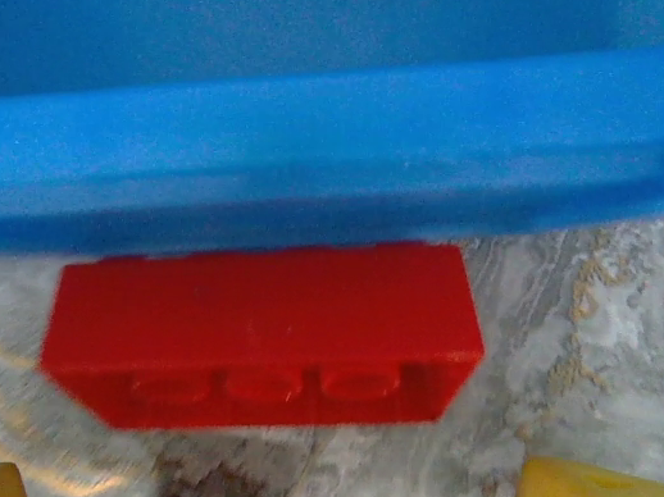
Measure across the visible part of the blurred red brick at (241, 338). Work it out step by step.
Physical size ≈ 6.3 cm
Edges: (43, 345), (480, 330)
Apparent size = √((480 − 43)² + (345 − 330)²) = 437 px
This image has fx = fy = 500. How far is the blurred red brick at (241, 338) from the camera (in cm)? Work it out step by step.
Distance from the camera = focal length × physical size ÷ apparent size = 500 × 6.3 ÷ 437 = 7.2 cm
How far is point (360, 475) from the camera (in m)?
0.106
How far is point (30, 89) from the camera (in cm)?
10.4
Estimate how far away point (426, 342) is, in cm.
7.0
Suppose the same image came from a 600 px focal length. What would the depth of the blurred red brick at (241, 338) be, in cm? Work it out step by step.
Distance from the camera = focal length × physical size ÷ apparent size = 600 × 6.3 ÷ 437 = 8.6 cm
